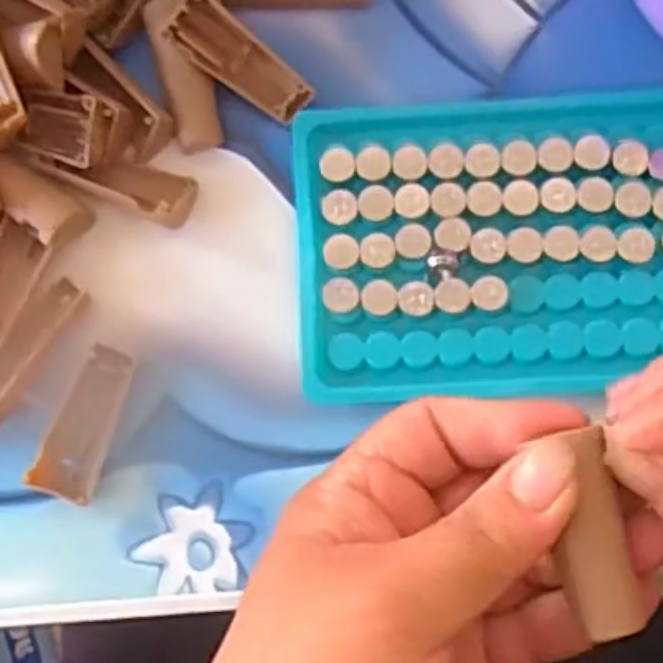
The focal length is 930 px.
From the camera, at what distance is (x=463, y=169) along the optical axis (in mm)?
296

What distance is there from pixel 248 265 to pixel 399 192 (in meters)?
0.054

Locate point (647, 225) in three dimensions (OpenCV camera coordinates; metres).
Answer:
(0.099, -0.033, 0.291)

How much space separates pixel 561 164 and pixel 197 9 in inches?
4.88

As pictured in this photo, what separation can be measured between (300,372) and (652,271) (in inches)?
4.56

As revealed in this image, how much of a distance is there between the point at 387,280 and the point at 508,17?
0.100 meters

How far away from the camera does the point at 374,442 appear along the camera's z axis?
0.811 feet

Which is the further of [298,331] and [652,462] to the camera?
[298,331]

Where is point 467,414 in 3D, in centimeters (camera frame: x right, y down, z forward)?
(3.6, 2.2, 24.7)

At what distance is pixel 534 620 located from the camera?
9.67 inches

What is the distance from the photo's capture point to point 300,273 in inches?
11.75

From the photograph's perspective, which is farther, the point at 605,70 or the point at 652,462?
the point at 605,70

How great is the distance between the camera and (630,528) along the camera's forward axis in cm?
23.1

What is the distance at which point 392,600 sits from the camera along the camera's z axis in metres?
0.206

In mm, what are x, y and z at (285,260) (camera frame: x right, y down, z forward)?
(-15, -23, 303)

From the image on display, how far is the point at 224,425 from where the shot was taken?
0.300 metres

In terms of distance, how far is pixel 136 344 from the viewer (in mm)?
304

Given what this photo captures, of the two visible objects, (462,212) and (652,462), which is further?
(462,212)

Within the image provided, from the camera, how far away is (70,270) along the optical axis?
305 mm

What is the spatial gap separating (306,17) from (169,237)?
0.282 ft

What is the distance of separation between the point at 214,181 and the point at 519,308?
0.109m
